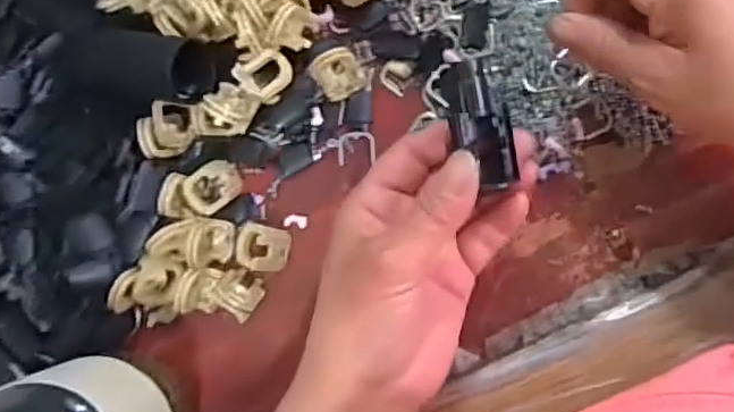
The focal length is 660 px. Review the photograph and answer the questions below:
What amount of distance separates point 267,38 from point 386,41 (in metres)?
0.058

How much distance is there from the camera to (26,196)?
0.336m

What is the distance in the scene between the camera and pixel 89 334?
35.1 centimetres

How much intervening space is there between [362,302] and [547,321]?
11.4 cm

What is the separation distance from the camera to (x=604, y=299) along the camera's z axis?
1.015 ft

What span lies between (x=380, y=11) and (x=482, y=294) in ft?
0.491

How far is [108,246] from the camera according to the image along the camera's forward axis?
337 millimetres

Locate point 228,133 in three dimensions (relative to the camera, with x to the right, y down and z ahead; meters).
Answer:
(-0.067, -0.037, 0.339)

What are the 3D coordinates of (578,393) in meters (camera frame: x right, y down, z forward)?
(0.098, 0.086, 0.302)

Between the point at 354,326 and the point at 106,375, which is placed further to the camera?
the point at 106,375

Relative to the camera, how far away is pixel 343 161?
33.9 cm

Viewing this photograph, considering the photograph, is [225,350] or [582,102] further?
[225,350]

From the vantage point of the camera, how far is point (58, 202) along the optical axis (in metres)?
0.338

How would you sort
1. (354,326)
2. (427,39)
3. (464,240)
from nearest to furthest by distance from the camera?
(354,326), (464,240), (427,39)

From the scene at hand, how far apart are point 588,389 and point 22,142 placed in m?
0.289

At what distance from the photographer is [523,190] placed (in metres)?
0.273

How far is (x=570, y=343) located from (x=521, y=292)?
33 millimetres

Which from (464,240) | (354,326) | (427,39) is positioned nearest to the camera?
(354,326)

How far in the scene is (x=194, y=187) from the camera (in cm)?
34.3

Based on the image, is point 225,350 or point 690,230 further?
point 225,350

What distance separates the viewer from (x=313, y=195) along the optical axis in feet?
1.127

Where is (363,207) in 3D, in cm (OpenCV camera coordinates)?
(0.0, 0.0, 27.1)

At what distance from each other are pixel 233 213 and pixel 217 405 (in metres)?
0.095
